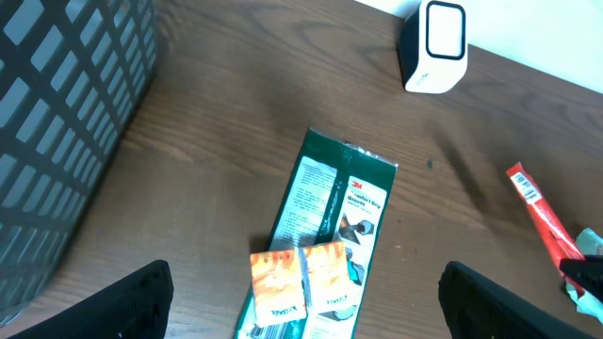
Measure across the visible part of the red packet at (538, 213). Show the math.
Actual span ≈ 10.6 cm
Edge pixels: (509, 169), (567, 257)
Span in pixels = sqrt((567 - 509)^2 + (257 - 169)^2) = 105 px
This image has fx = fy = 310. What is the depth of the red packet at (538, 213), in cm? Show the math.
Distance from the camera = focal length * actual span / span in pixels = 310 * 10.6 / 105 = 31.3 cm
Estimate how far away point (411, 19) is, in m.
0.483
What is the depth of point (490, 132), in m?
0.528
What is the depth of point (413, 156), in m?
0.471
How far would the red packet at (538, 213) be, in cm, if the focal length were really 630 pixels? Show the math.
Distance from the camera = focal length * actual span / span in pixels = 630 * 10.6 / 105 = 63.6 cm
